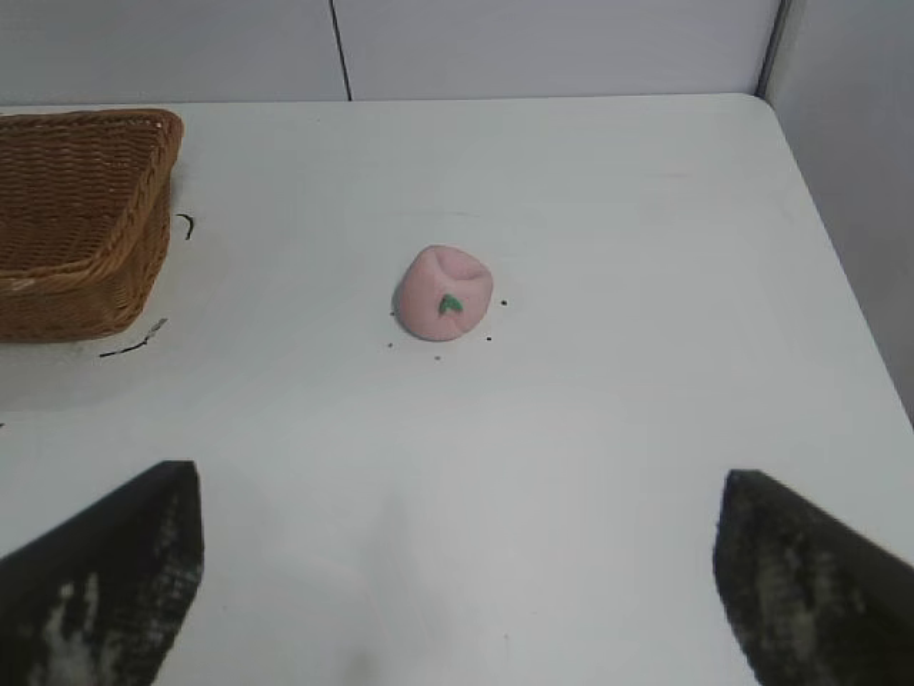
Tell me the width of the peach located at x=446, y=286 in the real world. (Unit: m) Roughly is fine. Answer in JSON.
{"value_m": 0.06}
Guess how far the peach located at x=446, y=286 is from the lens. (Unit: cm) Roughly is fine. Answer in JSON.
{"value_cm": 46}
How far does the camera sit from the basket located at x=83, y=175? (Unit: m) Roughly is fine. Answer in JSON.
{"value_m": 0.58}
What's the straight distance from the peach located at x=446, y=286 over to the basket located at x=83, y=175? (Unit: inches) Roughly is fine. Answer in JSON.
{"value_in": 13}
